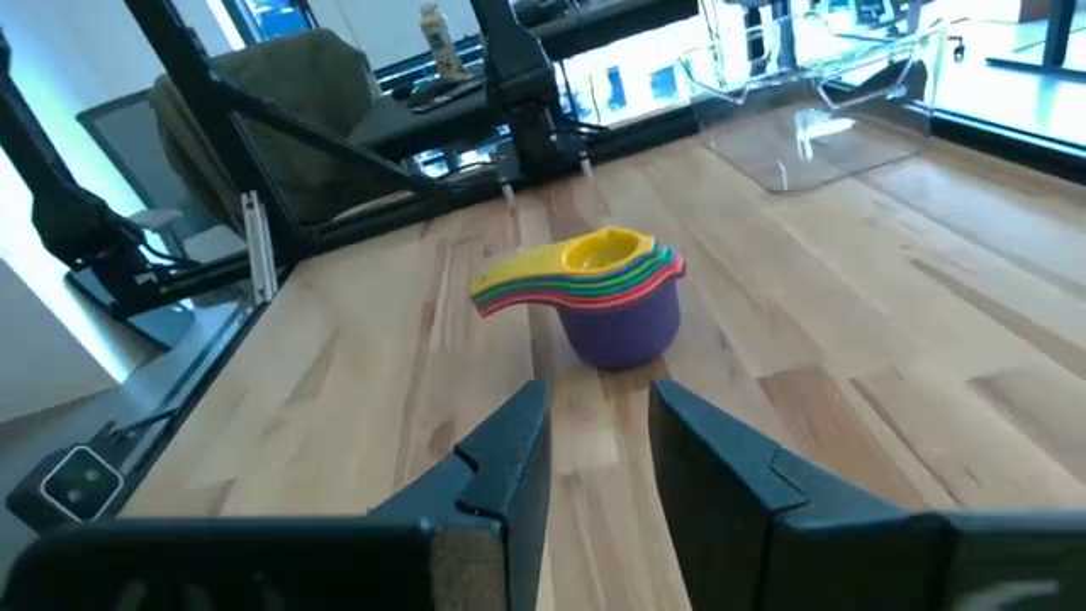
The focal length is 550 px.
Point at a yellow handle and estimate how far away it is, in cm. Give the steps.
Position in the image: (589, 255)
Edges: (470, 290), (651, 237)
Span in the image = sqrt((651 - 470)^2 + (290 - 237)^2) = 189 px
Actual span: about 12.9 cm
Depth = focal length * actual span / span in the image = 550 * 12.9 / 189 = 37.5 cm
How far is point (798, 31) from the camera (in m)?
0.662
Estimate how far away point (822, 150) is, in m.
0.485
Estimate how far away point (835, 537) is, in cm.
5.0
